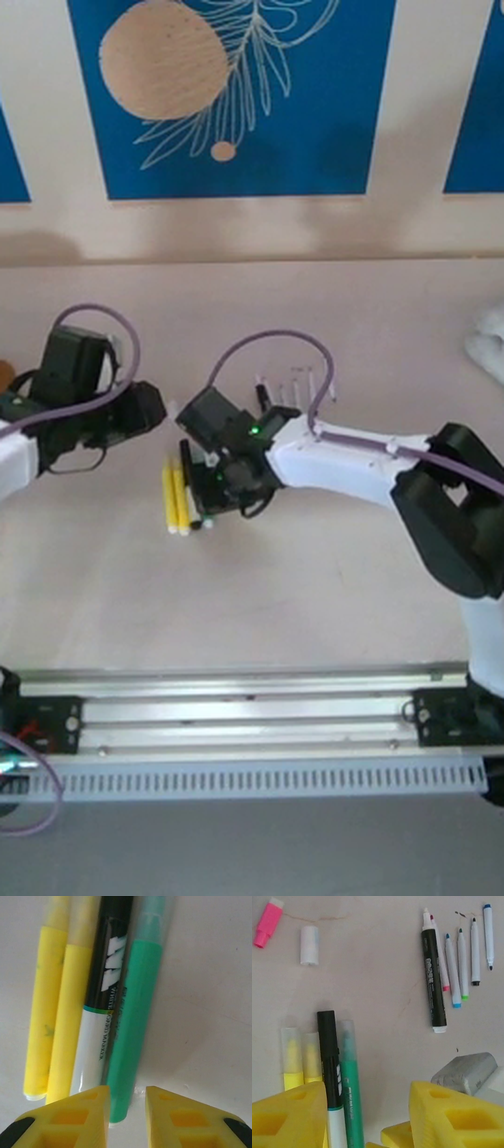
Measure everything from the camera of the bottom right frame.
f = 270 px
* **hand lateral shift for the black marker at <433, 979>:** right 7 centimeters
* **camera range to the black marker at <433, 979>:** 29 centimeters
